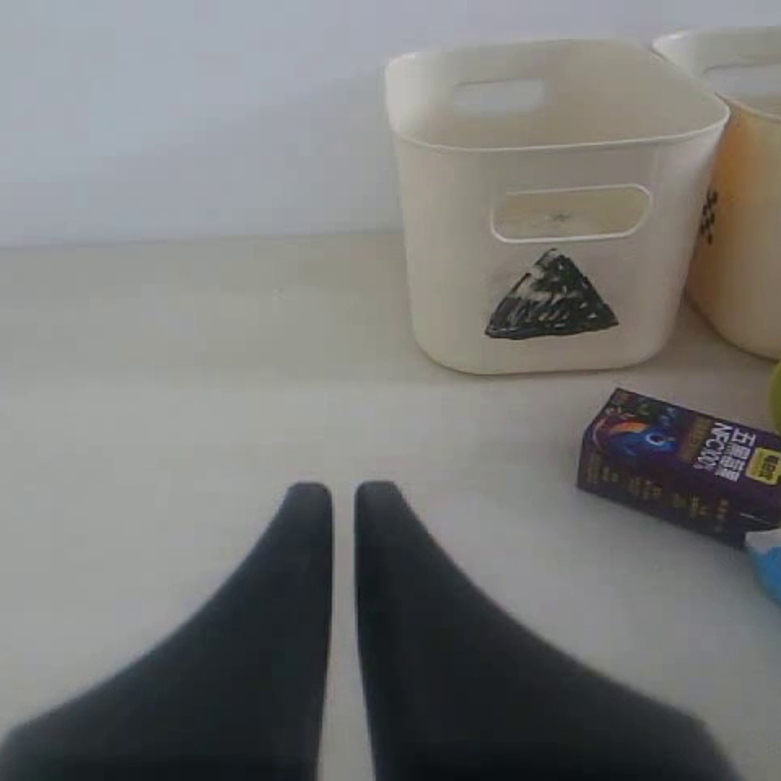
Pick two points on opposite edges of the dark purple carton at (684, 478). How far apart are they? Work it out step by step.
Real size ≈ 5.4 cm
Edges: (671, 520), (704, 415)
Apparent size = sqrt((704 - 671)^2 + (520 - 415)^2) = 110 px
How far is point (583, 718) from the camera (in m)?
0.057
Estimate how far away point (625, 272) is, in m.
0.437
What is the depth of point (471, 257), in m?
0.436
